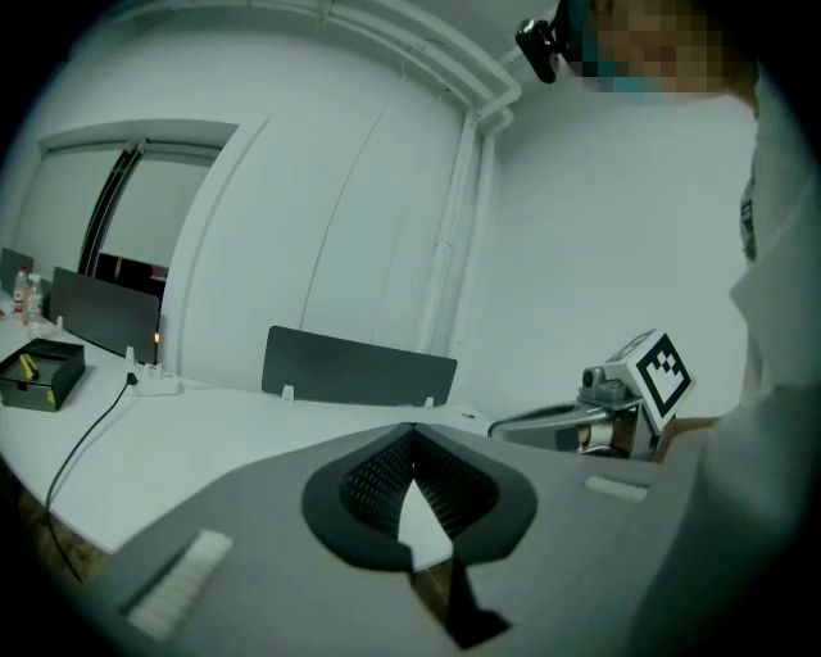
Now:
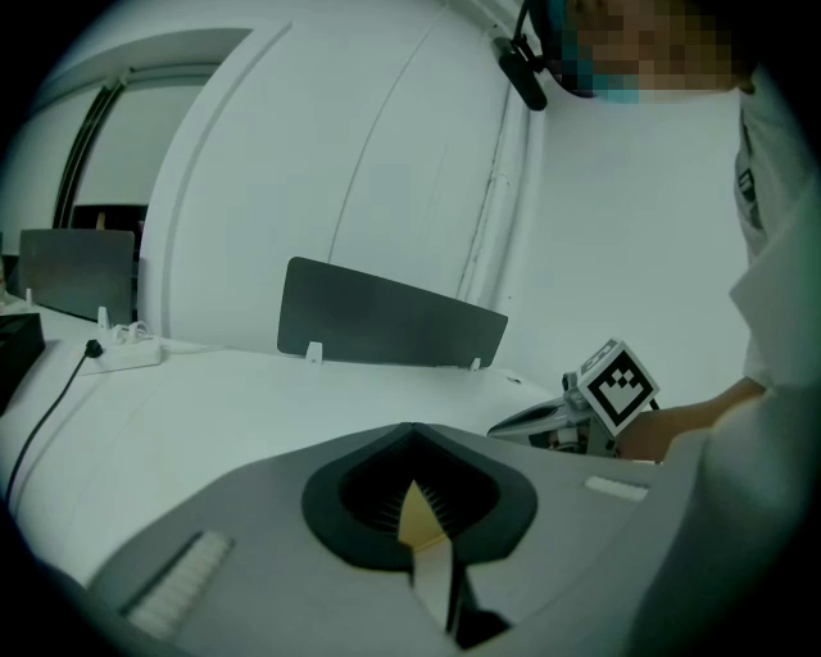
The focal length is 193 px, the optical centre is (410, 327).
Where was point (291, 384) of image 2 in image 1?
[271, 415]
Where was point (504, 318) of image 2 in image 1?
[454, 362]
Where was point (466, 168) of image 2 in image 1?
[414, 237]
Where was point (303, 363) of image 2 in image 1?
[280, 401]
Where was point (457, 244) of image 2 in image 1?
[408, 302]
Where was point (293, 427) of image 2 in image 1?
[267, 441]
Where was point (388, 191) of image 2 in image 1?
[346, 268]
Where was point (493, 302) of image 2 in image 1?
[445, 346]
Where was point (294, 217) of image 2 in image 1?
[276, 293]
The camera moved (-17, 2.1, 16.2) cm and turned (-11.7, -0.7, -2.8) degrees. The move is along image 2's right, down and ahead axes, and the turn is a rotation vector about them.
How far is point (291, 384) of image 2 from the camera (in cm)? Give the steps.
In image 1: (271, 415)
Lens distortion: too large to triangulate
Depth ≈ 35.8 cm
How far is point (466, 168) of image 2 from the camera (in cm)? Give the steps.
In image 1: (414, 237)
Lens distortion: too large to triangulate
Depth ≈ 63.3 cm
